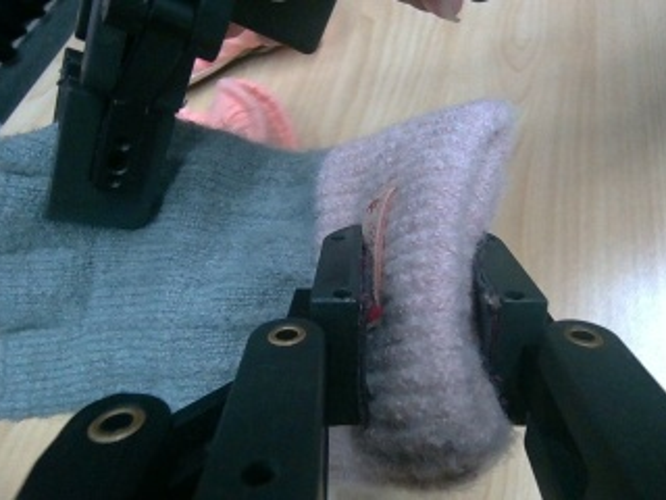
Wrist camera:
more distant of the point at (21, 232) / the point at (629, 169) - the point at (629, 169)
the point at (542, 146) observed depth - 252 millimeters
the point at (469, 401) camera distance - 76 millimeters
